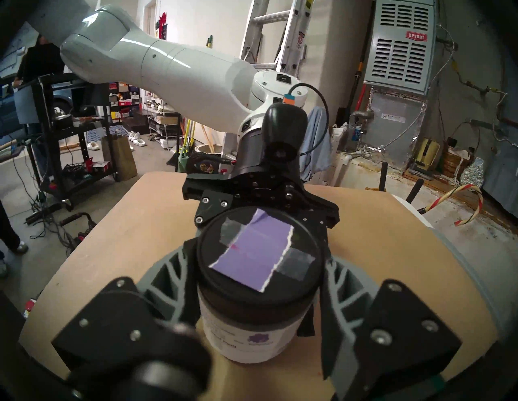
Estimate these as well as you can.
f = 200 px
**Question:** What gripper opening do I need for the torn lavender swatch at pixel (252, 254)?
**Answer:** 28 mm

**Question:** Checking: how far is the torn lavender swatch at pixel (252, 254) from my camera right now?
**Answer:** 100 mm

